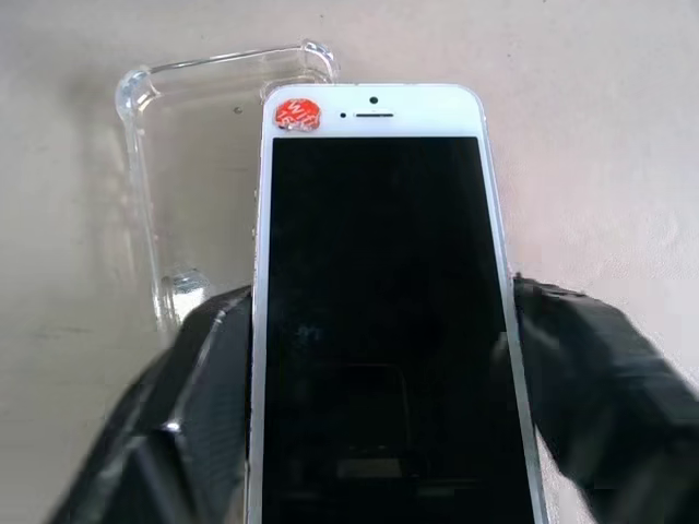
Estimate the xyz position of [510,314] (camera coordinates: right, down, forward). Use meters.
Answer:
(0.035, 0.011, 0.090)

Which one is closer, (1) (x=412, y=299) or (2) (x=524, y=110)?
(1) (x=412, y=299)

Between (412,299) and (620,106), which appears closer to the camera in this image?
(412,299)

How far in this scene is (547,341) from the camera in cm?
8.0

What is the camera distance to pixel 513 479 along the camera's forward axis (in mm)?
78

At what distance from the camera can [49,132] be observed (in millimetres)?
115

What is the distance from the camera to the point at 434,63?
0.437 ft

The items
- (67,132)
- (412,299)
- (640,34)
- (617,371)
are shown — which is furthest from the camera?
(640,34)

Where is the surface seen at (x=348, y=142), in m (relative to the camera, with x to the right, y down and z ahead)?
(0.001, -0.029, 0.104)

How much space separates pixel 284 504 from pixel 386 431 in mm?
22

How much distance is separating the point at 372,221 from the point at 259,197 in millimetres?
26

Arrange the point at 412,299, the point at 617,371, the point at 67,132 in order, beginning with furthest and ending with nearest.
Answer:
the point at 67,132, the point at 412,299, the point at 617,371

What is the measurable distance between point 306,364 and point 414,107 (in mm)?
68

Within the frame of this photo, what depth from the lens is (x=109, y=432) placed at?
0.192ft

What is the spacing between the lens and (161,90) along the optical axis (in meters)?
0.12

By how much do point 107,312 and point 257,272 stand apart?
40mm

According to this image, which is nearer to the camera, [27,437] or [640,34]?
[27,437]

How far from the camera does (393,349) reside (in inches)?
3.40

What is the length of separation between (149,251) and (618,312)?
10.2 cm

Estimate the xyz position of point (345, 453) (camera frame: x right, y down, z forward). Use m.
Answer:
(0.000, 0.035, 0.079)

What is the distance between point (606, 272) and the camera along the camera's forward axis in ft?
0.37

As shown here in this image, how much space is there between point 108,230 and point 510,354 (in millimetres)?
98

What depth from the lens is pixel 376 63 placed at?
0.433 ft
